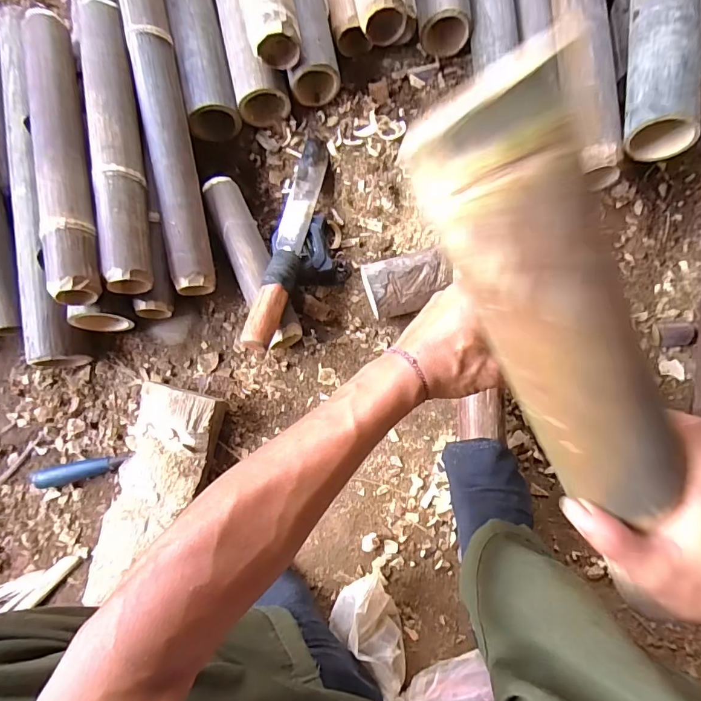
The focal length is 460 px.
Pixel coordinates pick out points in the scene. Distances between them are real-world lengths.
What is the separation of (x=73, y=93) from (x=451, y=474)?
26.11 inches

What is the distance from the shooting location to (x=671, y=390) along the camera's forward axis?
578mm

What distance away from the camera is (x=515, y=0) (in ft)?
2.14

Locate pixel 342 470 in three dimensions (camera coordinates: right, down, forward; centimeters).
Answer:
(-0.4, 7.8, 28.7)

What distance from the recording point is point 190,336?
65.4 cm

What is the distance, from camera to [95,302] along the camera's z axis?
1.896 feet

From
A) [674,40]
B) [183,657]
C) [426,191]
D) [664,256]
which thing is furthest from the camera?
[664,256]

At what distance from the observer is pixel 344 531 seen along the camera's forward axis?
587 mm

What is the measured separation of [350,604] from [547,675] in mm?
324

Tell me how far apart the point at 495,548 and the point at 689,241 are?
1.782ft

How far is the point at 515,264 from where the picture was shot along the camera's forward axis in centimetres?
20.0

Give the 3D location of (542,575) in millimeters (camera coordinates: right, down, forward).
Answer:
(132, 155, 292)

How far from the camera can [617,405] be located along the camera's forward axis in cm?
22.2

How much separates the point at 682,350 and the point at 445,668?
517 mm

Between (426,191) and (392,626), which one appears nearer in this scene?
(426,191)

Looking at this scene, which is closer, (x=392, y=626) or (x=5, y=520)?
(x=392, y=626)

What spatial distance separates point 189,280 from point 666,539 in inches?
21.61

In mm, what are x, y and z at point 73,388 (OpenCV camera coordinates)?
(-382, 58, 657)

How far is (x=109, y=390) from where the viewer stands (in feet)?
2.16

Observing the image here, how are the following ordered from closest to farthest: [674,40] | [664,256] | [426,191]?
[426,191] → [674,40] → [664,256]

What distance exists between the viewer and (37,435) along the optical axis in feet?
2.11

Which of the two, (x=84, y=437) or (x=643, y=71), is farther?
(x=84, y=437)

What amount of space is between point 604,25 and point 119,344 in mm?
748
